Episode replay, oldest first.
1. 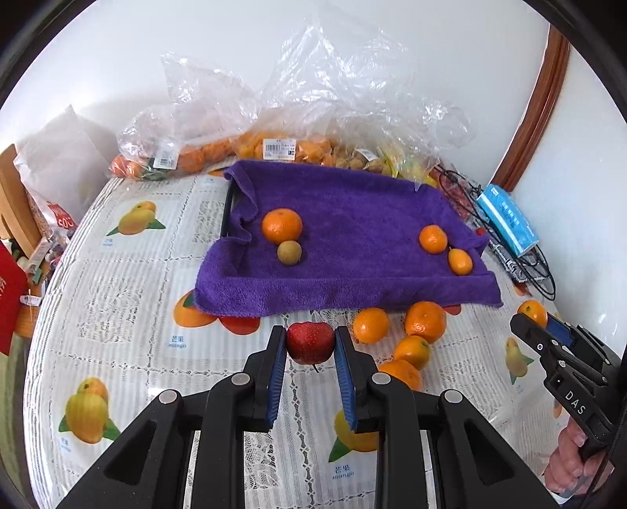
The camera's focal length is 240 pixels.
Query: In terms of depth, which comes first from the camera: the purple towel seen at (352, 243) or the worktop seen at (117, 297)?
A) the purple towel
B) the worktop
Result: B
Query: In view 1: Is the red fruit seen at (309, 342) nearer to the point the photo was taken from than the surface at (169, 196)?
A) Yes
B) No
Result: A
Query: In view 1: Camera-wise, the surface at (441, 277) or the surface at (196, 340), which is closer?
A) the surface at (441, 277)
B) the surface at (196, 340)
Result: B
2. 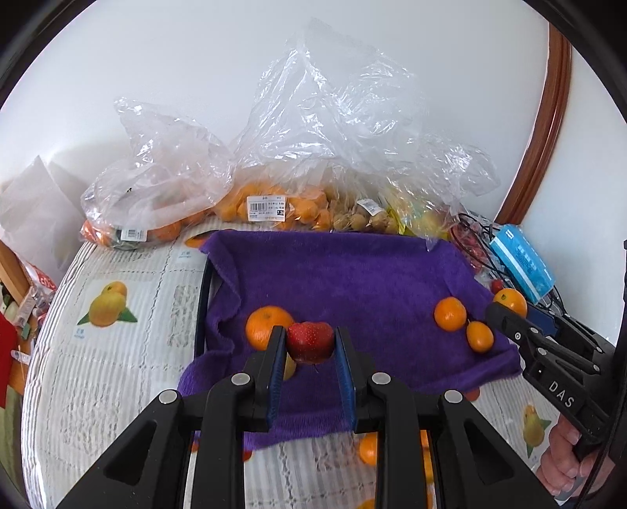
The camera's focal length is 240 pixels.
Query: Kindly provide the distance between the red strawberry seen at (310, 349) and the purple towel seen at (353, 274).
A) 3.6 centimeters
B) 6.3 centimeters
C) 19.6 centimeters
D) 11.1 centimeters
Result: C
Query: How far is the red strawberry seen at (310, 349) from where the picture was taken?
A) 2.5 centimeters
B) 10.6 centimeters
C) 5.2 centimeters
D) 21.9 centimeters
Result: B
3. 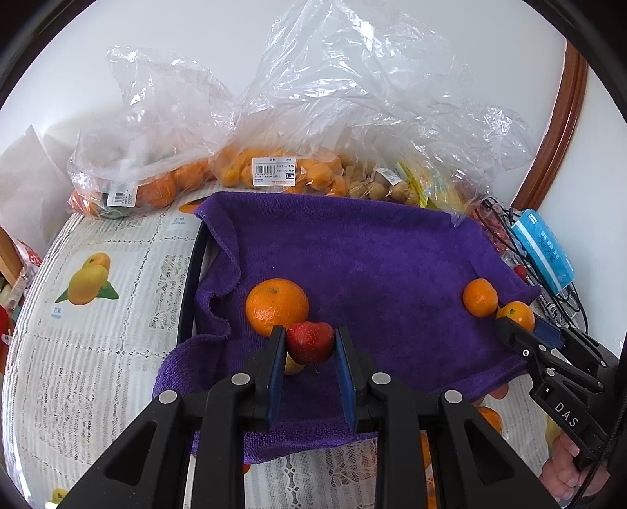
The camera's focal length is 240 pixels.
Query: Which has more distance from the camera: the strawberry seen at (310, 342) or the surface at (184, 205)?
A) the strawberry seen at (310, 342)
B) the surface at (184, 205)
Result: B
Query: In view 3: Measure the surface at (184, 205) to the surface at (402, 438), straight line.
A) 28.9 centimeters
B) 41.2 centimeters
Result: A
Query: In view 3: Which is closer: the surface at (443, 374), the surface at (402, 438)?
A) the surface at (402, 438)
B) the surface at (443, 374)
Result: A
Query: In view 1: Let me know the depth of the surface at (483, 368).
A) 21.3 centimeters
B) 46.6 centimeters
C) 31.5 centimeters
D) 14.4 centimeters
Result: A
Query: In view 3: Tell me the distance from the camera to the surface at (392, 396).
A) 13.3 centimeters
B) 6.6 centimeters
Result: B
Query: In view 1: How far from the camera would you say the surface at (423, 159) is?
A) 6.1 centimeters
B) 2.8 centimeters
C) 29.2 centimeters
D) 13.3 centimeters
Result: C
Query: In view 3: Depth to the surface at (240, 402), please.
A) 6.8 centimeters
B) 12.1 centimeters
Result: A
